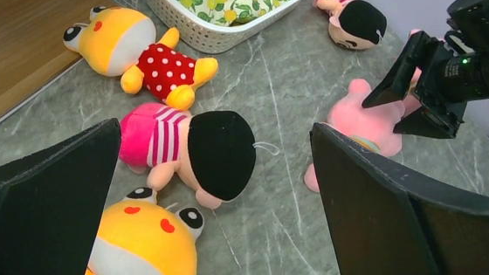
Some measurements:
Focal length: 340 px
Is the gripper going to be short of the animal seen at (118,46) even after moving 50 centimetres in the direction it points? No.
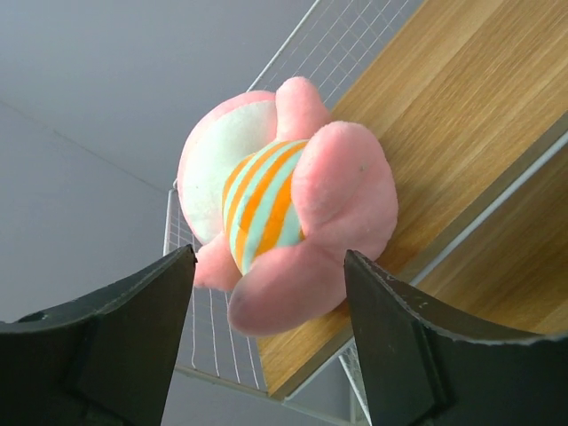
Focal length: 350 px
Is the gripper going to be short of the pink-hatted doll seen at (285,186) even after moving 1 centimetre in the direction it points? Yes.
